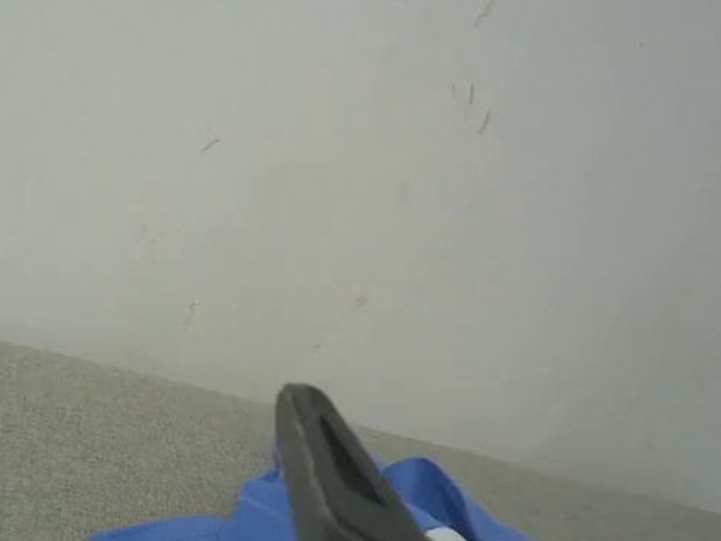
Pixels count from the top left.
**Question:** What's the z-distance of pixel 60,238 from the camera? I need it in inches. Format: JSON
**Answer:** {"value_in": 20.3}

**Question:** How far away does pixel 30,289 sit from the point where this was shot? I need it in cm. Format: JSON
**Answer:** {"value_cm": 52.4}

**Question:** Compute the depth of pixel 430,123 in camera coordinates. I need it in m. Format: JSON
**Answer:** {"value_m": 0.559}

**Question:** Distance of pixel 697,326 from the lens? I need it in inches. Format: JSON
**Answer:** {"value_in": 27.5}

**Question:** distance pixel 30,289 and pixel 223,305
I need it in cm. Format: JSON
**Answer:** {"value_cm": 14.8}

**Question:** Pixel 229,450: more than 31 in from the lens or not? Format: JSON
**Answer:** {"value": false}

